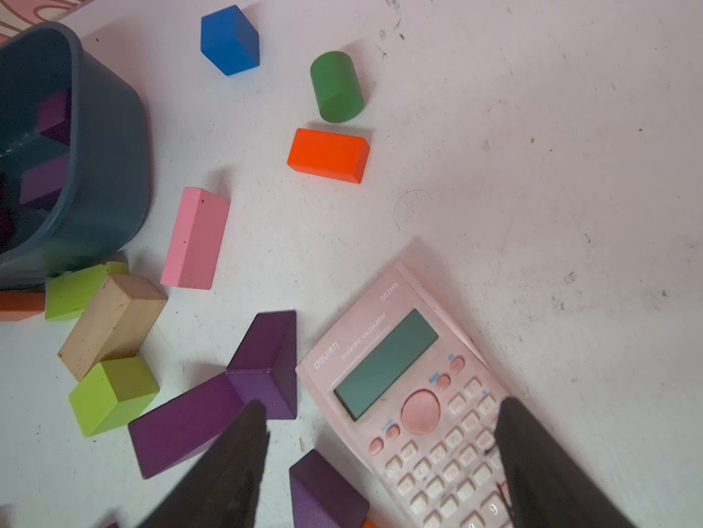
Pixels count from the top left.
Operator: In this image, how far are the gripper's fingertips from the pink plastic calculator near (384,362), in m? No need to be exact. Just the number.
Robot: 0.09
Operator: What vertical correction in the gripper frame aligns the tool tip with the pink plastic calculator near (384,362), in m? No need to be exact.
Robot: down 0.06
